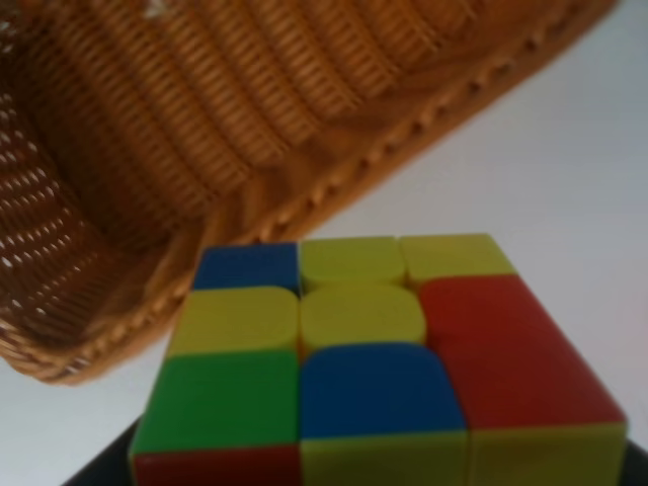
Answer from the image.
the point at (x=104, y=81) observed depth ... 302 millimeters
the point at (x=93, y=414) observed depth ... 340 millimeters
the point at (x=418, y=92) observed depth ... 243 millimeters
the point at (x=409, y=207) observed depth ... 318 millimeters
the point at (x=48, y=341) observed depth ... 245 millimeters
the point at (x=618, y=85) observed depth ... 302 millimeters
